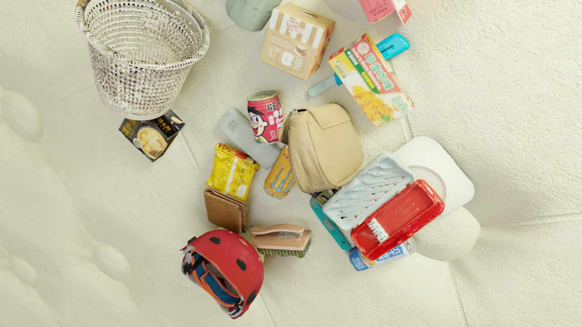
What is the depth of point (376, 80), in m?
0.712
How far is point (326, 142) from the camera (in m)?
0.688
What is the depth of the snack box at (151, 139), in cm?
96.9
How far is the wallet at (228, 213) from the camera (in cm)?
98.4
